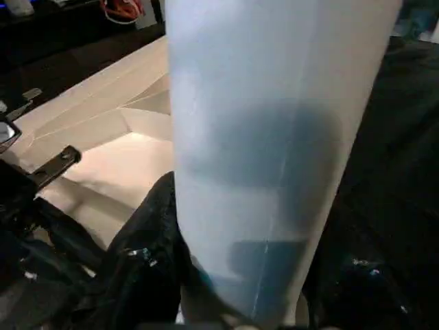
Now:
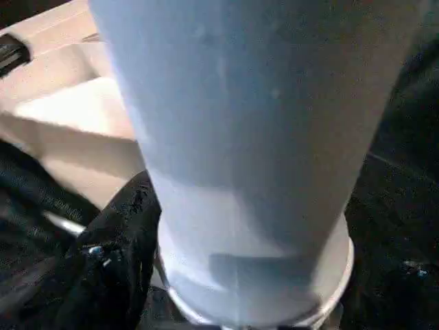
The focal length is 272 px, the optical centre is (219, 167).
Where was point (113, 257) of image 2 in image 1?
on the gripper
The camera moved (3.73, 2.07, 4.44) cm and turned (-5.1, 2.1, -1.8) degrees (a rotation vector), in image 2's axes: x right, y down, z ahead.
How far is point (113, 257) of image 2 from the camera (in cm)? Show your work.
Same point in image 1: it moves with the camera, so can't triangulate
Depth ≈ 6.5 cm
